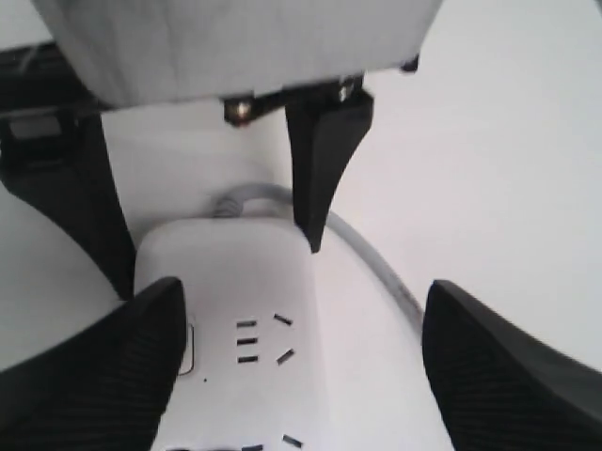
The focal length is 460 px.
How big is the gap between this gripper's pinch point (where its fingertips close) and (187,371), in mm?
69

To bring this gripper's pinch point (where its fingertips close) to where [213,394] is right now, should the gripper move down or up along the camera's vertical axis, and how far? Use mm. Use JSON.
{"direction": "down", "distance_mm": 34}

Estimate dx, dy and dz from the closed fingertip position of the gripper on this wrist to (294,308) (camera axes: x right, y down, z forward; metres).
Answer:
(-0.004, 0.008, 0.068)

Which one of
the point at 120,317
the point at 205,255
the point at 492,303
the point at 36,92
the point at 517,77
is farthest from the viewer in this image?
the point at 517,77

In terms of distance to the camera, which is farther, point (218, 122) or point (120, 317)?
point (218, 122)

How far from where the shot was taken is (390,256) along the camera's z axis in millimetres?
237

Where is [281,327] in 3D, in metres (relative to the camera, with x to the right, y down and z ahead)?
(-0.007, 0.048, 0.183)

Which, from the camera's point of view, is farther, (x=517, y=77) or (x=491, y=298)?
(x=517, y=77)

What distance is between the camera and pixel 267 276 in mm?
191

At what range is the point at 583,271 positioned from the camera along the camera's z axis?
0.856 feet

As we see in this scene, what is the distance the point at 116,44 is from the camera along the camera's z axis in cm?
7.3

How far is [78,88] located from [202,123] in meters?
0.11

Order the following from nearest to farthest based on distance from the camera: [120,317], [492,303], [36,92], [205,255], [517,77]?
1. [120,317]
2. [36,92]
3. [205,255]
4. [492,303]
5. [517,77]

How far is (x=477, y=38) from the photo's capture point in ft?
1.05

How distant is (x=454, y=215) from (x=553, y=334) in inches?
3.04

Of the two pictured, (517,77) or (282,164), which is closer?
(282,164)

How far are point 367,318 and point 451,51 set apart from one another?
0.19 m

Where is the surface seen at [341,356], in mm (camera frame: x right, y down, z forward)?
(19, 69, 210)

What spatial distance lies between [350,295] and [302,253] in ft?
0.13

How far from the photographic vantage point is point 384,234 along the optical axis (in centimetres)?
24.2

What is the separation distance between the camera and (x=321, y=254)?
22.8cm

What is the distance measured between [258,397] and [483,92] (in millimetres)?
235

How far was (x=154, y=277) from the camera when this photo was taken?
0.18 metres

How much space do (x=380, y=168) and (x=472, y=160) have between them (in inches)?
2.38

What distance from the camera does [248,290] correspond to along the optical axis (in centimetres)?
18.7

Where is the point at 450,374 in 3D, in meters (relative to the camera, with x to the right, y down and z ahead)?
(0.033, 0.038, 0.104)

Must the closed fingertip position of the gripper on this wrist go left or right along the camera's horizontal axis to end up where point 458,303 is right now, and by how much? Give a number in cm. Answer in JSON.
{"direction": "right", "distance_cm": 3.3}
